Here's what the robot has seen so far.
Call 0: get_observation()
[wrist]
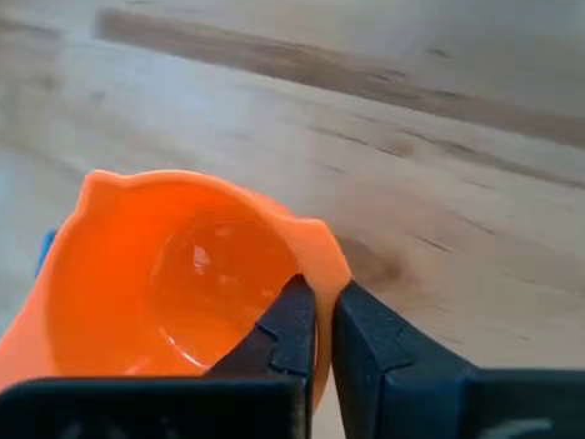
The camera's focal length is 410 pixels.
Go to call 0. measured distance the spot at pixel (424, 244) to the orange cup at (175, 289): 9.5 cm
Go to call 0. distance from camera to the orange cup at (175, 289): 13.9 cm
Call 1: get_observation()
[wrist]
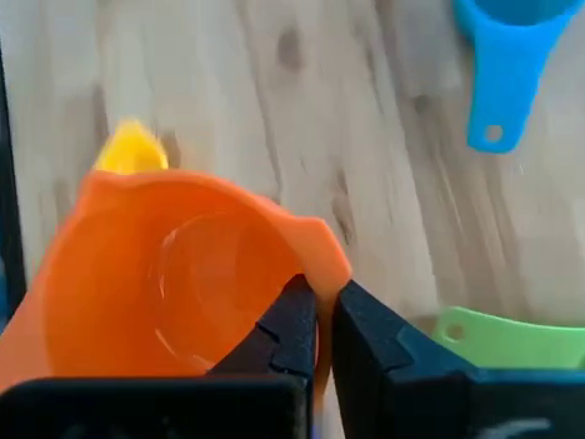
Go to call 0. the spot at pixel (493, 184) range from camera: 14.5 cm
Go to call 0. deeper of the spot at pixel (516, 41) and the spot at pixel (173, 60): the spot at pixel (173, 60)
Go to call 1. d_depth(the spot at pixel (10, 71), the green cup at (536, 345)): 12.5 cm
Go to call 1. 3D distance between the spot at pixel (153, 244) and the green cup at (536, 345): 21.2 cm
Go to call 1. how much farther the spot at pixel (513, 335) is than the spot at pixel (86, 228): 11.3 cm
